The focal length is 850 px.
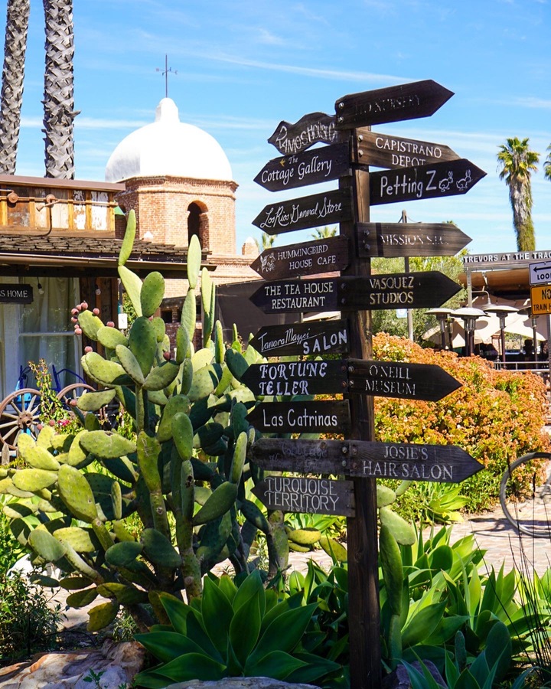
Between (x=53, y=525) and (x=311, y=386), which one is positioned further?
(x=53, y=525)

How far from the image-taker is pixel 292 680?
3.84 metres

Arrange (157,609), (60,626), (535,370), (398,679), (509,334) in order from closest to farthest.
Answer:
(398,679)
(157,609)
(60,626)
(535,370)
(509,334)

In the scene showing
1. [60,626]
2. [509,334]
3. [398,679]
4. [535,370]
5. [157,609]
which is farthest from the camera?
[509,334]

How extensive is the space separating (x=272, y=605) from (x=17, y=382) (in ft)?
28.5

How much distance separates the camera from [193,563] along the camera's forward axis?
14.7ft

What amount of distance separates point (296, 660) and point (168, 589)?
3.73 ft

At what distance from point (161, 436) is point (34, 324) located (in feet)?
30.0

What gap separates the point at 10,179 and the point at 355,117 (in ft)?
32.7

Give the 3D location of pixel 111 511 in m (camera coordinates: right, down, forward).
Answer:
(-0.93, 0.95, 4.84)

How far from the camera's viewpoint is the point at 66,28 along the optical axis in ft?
52.3

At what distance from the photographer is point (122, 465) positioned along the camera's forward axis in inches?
197

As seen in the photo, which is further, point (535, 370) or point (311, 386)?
point (535, 370)

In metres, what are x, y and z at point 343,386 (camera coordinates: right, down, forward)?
(0.32, 0.20, 4.02)

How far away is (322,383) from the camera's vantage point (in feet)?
13.4

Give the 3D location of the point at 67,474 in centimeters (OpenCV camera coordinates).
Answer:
(-108, 68, 446)

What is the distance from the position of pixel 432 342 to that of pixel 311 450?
26848mm

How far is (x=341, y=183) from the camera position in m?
4.20

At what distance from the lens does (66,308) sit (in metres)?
13.4

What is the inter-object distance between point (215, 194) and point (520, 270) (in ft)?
44.9

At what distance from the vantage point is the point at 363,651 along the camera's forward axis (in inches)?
155

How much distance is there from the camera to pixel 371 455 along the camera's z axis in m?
3.86

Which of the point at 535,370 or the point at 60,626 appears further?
the point at 535,370
